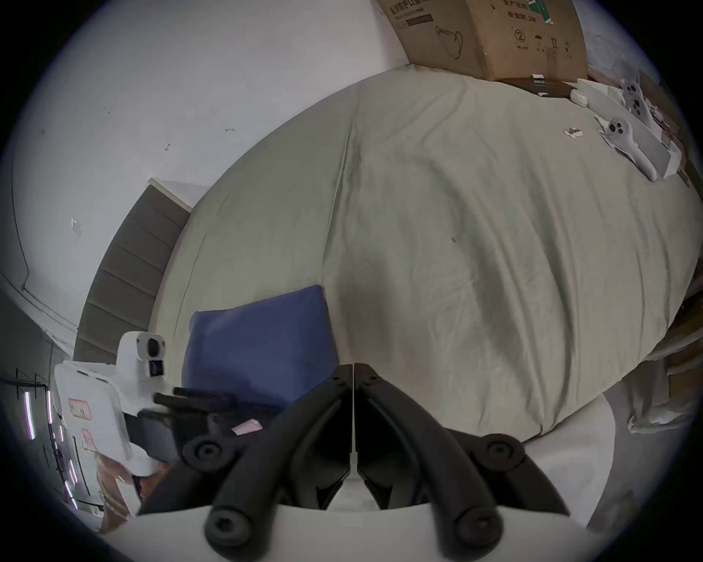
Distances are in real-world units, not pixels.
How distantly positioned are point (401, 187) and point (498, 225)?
0.394 feet

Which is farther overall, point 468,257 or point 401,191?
point 401,191

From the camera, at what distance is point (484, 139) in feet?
0.664

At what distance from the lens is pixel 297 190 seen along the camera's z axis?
0.340 metres

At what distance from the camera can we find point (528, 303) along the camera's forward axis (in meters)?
0.119

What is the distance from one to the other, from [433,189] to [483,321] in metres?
0.151

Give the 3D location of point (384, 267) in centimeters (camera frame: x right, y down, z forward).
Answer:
(3.1, -1.3, 19.3)

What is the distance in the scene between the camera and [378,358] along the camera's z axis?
0.159 meters

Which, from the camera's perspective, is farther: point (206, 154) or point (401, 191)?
point (206, 154)

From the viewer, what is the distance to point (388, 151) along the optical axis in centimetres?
27.3

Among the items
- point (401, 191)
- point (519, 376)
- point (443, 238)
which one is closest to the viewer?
point (519, 376)

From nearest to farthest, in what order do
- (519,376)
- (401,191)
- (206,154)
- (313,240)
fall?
(519,376), (401,191), (313,240), (206,154)

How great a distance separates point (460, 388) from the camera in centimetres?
12.2

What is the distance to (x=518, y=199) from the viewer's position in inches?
6.02

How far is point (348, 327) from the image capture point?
18.4 centimetres

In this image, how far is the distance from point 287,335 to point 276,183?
0.349 metres

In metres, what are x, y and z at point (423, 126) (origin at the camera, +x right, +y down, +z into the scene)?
(0.119, -0.255, 0.268)

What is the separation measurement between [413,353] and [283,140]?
0.756 metres

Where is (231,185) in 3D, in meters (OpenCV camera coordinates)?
(-0.444, -0.356, 0.639)

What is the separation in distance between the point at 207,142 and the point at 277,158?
714 mm

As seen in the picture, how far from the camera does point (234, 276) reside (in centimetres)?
32.3

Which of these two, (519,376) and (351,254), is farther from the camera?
(351,254)

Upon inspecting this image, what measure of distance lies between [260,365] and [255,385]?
2.4cm
